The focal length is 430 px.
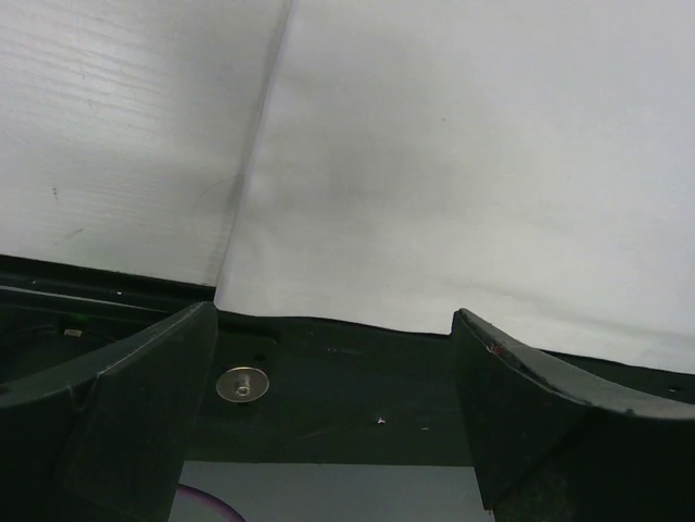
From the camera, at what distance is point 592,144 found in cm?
20.5

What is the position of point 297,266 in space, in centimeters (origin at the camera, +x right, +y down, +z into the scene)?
(-2.4, 0.0, 21.5)

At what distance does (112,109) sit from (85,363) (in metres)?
0.110

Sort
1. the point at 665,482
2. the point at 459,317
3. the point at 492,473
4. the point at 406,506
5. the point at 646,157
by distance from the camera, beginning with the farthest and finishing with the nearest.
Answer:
the point at 406,506, the point at 646,157, the point at 459,317, the point at 492,473, the point at 665,482

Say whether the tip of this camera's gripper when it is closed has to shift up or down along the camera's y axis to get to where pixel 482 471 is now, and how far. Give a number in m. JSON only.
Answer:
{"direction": "down", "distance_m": 0.037}

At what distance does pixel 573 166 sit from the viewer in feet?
0.692

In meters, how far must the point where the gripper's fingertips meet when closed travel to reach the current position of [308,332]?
0.093

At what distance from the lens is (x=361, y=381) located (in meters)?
0.273

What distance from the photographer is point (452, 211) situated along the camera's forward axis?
0.213 m

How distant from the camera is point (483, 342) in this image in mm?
110

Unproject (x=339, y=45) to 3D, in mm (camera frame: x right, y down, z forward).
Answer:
(-2, -83, 161)

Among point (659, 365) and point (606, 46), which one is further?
point (659, 365)

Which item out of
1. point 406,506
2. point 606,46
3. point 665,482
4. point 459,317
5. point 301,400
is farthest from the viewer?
point 406,506

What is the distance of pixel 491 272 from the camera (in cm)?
24.2

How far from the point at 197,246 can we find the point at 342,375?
0.122 m

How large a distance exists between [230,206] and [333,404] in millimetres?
154

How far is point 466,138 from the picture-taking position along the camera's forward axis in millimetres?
192

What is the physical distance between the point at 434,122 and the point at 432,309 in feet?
0.360

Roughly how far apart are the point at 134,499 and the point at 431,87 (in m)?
0.172

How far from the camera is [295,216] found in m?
0.199

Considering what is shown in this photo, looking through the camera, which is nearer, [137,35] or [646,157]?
[137,35]

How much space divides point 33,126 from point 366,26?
13.0cm

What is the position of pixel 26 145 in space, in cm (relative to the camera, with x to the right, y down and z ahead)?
(-12.2, -4.6, 16.1)

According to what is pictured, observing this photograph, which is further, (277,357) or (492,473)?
(277,357)

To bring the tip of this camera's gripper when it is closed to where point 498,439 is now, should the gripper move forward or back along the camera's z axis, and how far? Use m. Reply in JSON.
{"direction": "back", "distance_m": 0.050}

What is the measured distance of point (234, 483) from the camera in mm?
322

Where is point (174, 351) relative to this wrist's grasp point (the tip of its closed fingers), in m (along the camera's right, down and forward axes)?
(-0.041, 0.006, -0.035)
